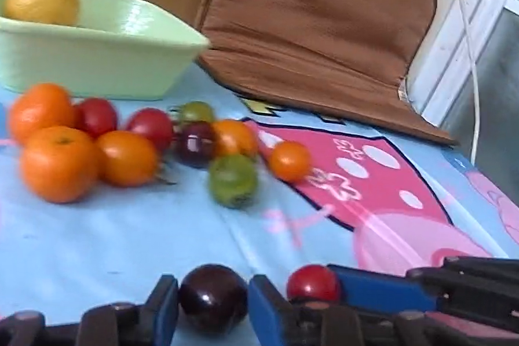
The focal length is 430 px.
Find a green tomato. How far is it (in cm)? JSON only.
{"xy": [233, 175], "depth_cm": 22.8}
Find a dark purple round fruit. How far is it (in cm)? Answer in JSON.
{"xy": [214, 293], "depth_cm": 14.6}
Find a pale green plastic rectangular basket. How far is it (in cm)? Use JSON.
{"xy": [127, 47], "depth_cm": 26.8}
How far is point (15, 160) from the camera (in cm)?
20.7
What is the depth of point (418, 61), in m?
0.67
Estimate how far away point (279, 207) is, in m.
0.26
